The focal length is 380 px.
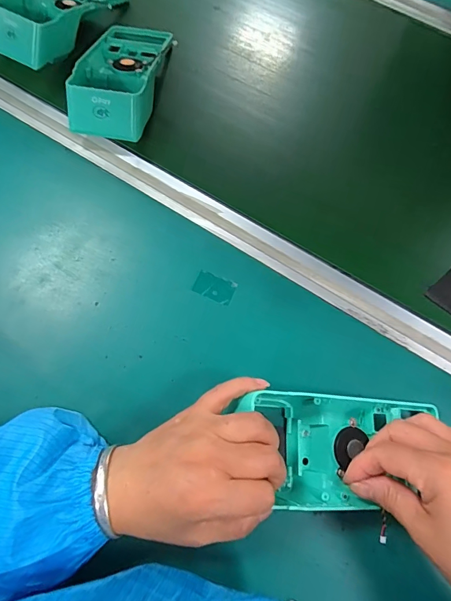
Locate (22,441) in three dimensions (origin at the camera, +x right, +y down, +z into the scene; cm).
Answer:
(-14.7, 10.2, 27.5)

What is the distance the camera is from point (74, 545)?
0.249 meters

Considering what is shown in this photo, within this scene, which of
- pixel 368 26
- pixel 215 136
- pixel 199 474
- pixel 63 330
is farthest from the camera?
pixel 215 136

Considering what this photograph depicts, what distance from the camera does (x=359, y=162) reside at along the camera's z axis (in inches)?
33.99

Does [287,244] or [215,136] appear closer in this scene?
[287,244]

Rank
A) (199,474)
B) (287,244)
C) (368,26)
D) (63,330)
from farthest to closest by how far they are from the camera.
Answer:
(368,26)
(287,244)
(63,330)
(199,474)

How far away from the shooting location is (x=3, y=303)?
1.173ft

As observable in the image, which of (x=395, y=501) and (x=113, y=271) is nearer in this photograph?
(x=395, y=501)

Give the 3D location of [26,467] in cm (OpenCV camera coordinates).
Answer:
(-13.7, 11.5, 26.1)

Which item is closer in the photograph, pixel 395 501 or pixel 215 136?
pixel 395 501

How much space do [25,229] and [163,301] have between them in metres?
0.159

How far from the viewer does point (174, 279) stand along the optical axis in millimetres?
373

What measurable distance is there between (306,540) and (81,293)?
29.1 centimetres

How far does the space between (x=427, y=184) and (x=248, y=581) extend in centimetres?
79.7

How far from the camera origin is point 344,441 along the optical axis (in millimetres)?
302

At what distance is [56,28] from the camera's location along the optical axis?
1.444ft

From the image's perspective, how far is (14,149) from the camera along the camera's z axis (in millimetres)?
417

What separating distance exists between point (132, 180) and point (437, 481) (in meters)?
0.374

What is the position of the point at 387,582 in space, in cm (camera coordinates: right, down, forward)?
(12.3, 21.4, 28.8)

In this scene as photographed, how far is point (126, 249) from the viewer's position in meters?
0.383

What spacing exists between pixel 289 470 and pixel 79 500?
0.163m

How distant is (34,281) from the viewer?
1.186 feet

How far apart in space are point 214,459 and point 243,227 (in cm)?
23.5
